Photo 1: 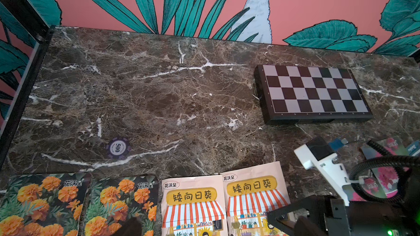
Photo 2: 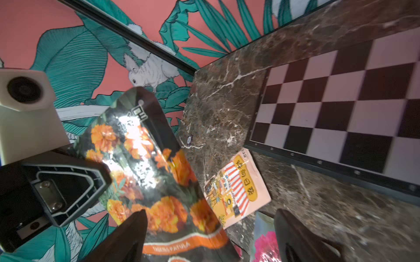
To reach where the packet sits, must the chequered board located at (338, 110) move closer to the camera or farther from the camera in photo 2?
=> farther
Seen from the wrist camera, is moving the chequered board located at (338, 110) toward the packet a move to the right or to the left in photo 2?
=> left
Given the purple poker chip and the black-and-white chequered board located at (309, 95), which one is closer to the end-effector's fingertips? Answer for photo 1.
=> purple poker chip
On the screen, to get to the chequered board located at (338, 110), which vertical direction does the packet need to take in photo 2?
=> up
